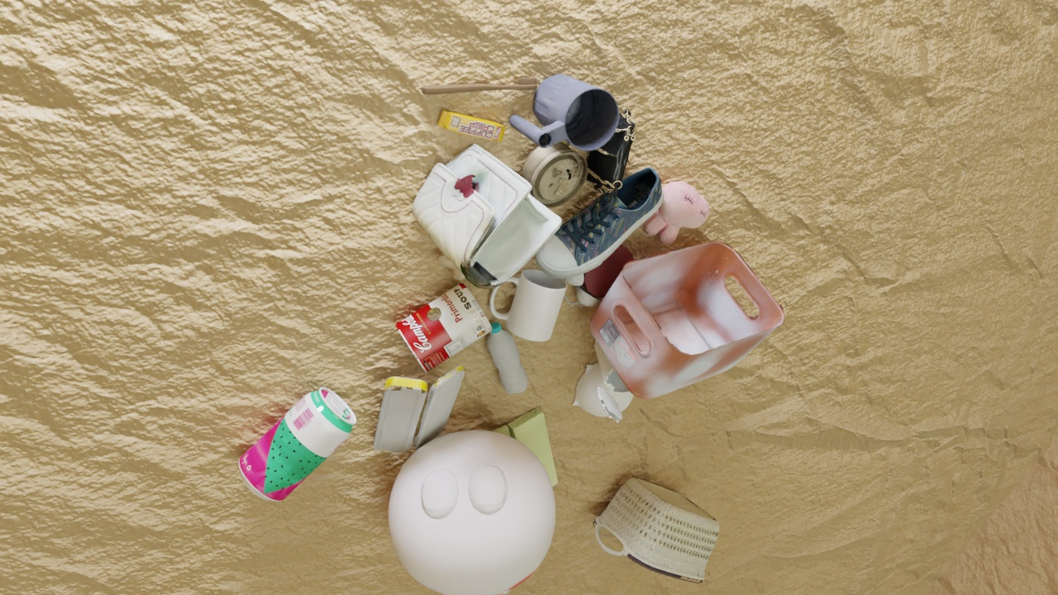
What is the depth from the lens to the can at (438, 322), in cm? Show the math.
Edges: (408, 348), (478, 303)
Physical span across the view ≈ 12.3 cm
Apparent span = √((478 − 408)² + (348 − 303)²) = 83 px
Focal length ≈ 760 px
Depth = focal length × physical span / apparent span = 760 × 12.3 / 83 = 112.6 cm
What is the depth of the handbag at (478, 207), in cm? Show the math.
Edges: (434, 166), (529, 261)
Physical span across the view ≈ 17.7 cm
Apparent span = √((529 − 434)² + (261 − 166)²) = 134 px
Depth = focal length × physical span / apparent span = 760 × 17.7 / 134 = 100.4 cm
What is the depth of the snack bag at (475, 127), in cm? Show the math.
Edges: (438, 118), (504, 132)
Physical span across the view ≈ 9.2 cm
Apparent span = √((504 − 438)² + (132 − 118)²) = 67 px
Depth = focal length × physical span / apparent span = 760 × 9.2 / 67 = 104.4 cm
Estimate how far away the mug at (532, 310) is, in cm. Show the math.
Edges: (490, 292), (558, 315)
Physical span across the view ≈ 11.2 cm
Apparent span = √((558 − 490)² + (315 − 292)²) = 72 px
Depth = focal length × physical span / apparent span = 760 × 11.2 / 72 = 118.2 cm
